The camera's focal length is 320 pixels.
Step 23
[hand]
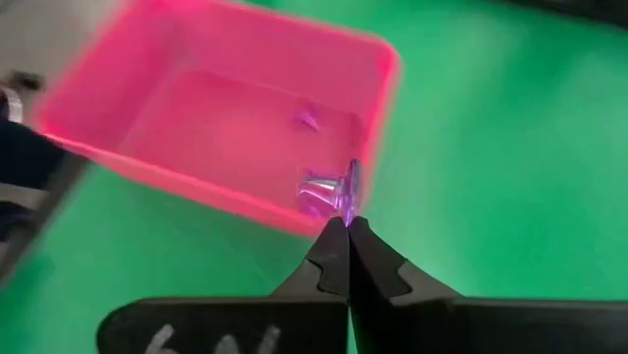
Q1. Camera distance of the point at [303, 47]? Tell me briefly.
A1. 212 mm.

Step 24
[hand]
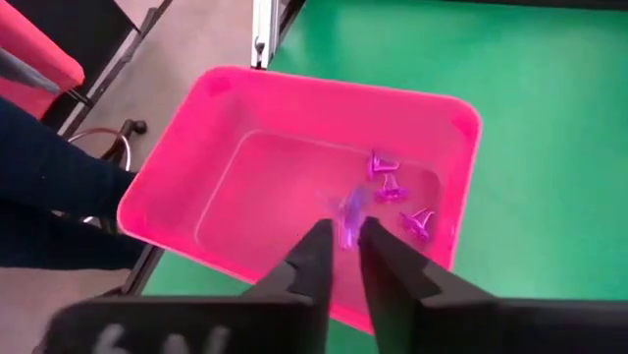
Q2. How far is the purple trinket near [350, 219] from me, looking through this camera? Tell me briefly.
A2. Roughly 215 mm.

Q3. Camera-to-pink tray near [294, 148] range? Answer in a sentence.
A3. It's 250 mm away.

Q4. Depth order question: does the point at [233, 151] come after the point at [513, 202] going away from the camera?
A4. yes

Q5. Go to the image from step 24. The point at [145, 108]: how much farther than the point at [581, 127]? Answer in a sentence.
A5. It's 1239 mm farther away.

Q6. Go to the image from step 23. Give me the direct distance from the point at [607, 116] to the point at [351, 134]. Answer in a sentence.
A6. That's roughly 211 mm.

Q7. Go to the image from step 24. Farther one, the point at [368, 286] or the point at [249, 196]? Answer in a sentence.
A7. The farther one is the point at [249, 196].

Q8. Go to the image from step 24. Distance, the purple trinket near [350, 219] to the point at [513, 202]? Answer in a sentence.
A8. It comes to 104 mm.

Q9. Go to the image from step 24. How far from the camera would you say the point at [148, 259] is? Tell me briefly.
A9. 237 mm or so.

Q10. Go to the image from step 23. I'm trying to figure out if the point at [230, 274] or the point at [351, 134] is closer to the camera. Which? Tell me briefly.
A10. The point at [230, 274], it seems.

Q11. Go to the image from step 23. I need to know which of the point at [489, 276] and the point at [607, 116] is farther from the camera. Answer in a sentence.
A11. The point at [607, 116] is farther.

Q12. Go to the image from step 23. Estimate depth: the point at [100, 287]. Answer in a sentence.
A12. That's 192 mm.

